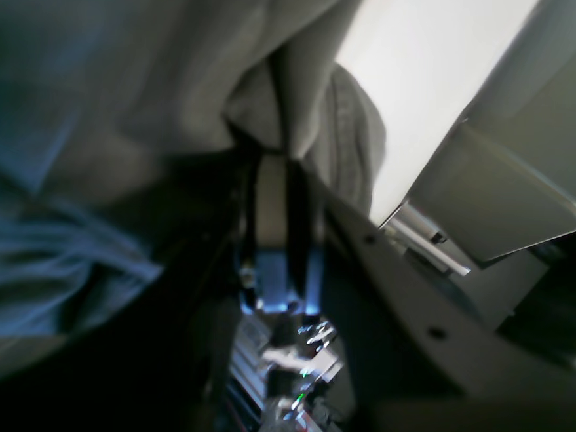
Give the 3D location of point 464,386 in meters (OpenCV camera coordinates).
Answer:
(0.025, 0.024, 0.051)

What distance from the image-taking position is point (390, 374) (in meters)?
0.067

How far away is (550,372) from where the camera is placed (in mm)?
54

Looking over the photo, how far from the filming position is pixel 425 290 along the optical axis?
0.069 m

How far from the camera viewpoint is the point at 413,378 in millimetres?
60

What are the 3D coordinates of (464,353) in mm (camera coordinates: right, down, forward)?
(27, 21, 56)

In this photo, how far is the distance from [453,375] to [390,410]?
0.054ft

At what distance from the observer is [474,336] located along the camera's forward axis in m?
0.059

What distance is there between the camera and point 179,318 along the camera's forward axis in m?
0.063

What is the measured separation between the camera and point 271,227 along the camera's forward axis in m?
0.094

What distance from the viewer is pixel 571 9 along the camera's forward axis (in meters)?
0.641

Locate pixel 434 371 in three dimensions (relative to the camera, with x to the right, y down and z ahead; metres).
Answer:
(0.022, 0.023, 0.054)

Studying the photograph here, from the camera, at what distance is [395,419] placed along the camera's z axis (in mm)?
41
